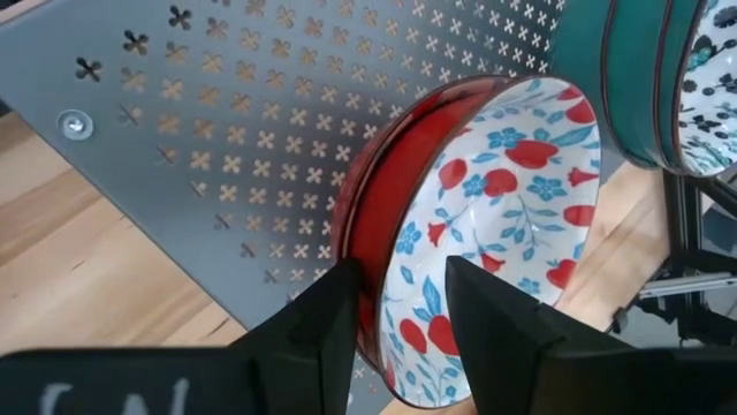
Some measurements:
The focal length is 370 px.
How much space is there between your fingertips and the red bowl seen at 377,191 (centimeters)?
It measures 2.7 centimeters.
